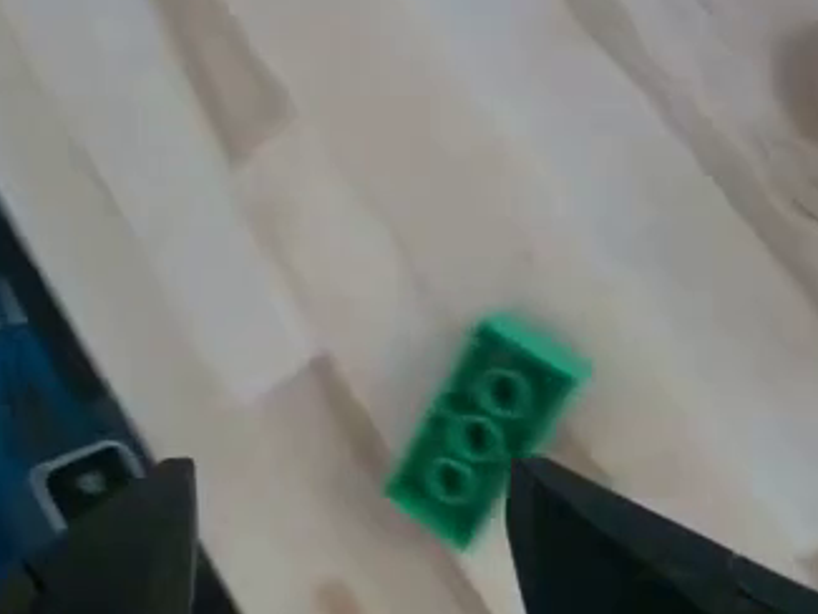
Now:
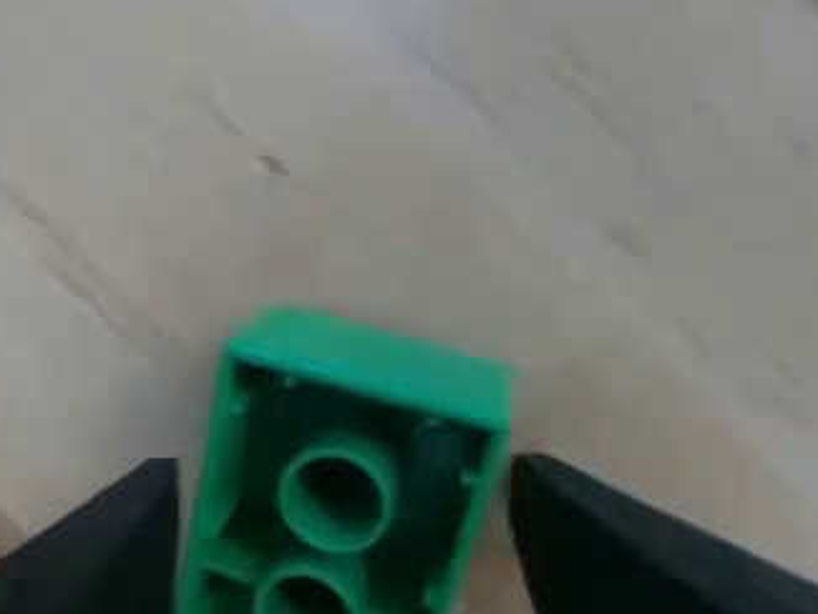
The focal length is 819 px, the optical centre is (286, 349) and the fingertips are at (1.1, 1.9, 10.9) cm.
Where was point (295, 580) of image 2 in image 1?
[473, 422]
